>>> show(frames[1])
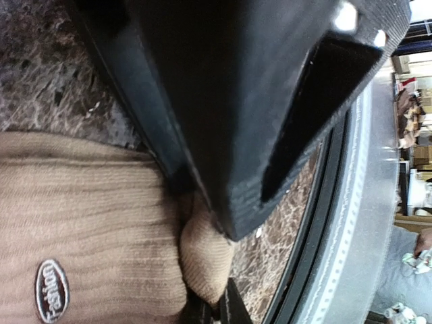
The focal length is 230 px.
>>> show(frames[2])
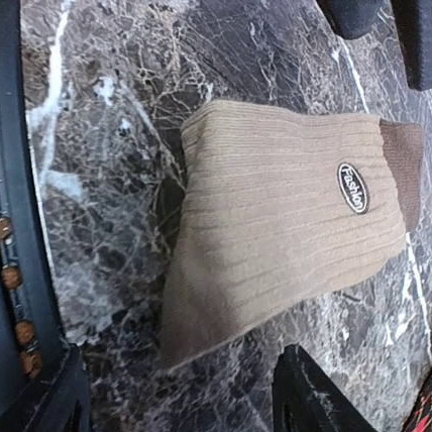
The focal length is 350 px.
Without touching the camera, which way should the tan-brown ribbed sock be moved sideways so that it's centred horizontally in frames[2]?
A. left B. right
A. left
